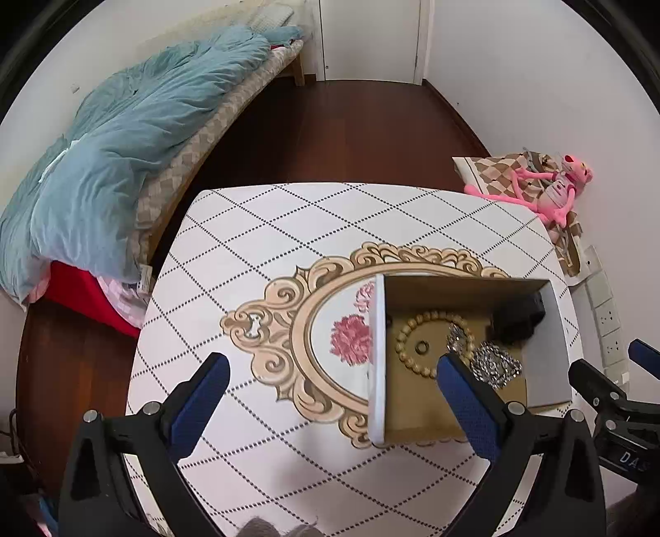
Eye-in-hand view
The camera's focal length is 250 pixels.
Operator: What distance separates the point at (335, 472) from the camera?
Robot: It's about 0.175 meters away.
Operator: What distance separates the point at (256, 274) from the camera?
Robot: It's about 0.274 meters away.
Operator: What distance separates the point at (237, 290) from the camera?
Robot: It's about 0.265 meters away.
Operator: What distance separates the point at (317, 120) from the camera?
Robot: It's about 1.300 meters away.
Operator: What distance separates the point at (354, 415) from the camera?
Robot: It's about 0.201 meters away.
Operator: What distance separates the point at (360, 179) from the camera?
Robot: It's about 1.006 meters away.
